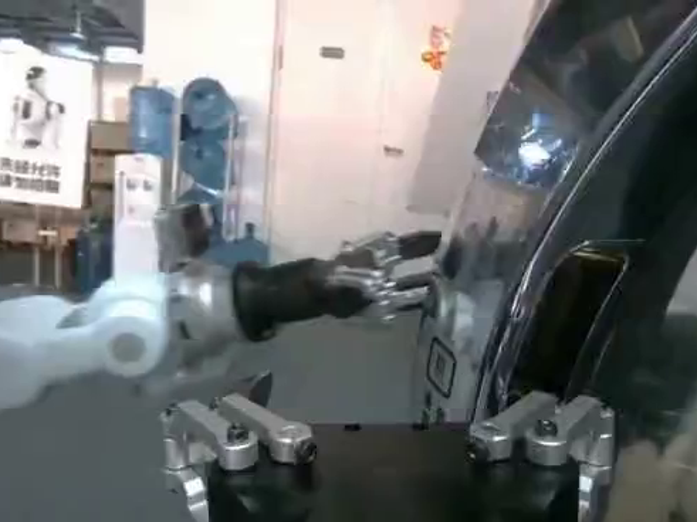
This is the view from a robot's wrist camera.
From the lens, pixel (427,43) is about 320.8 cm away.
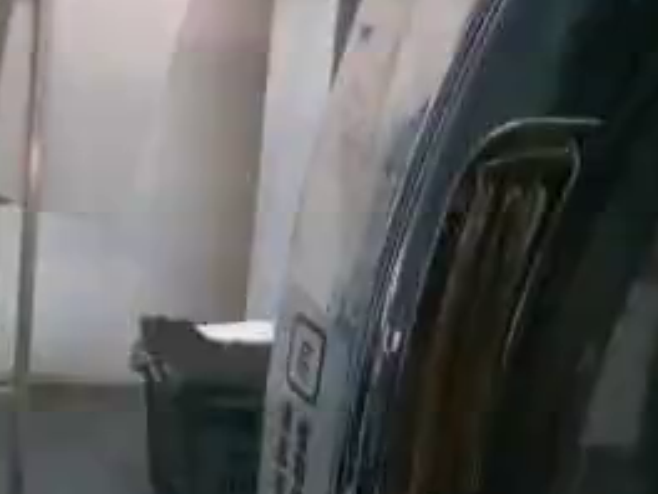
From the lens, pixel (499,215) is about 19.2 cm away.
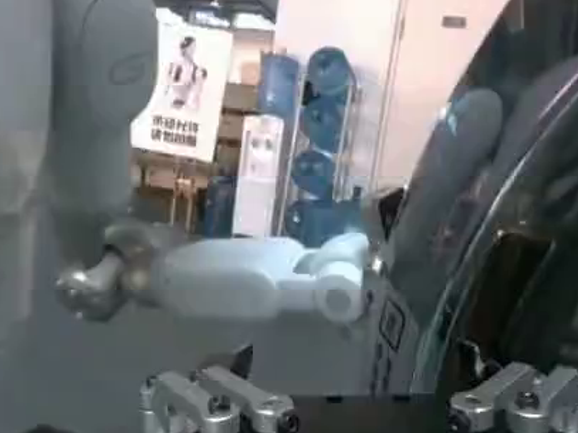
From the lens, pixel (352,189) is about 332.4 cm away.
